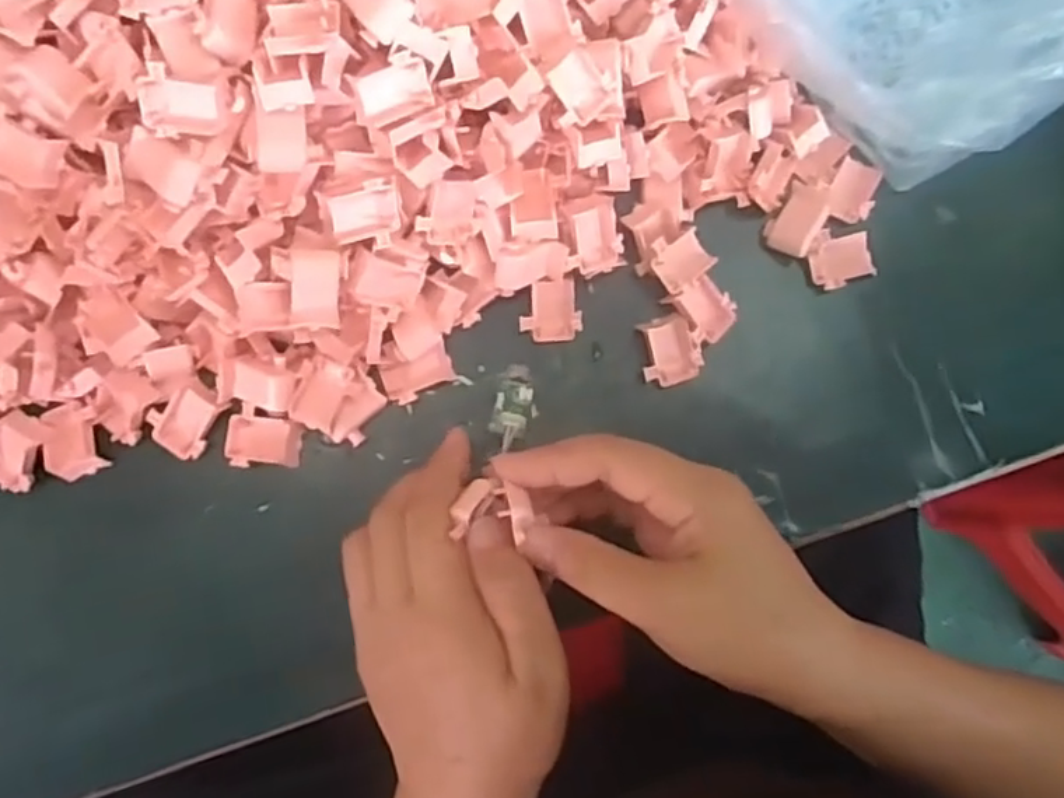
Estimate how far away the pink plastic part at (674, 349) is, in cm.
40.8
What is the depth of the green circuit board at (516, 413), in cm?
34.8
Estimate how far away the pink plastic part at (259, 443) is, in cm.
39.2
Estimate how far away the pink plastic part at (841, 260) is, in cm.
41.8
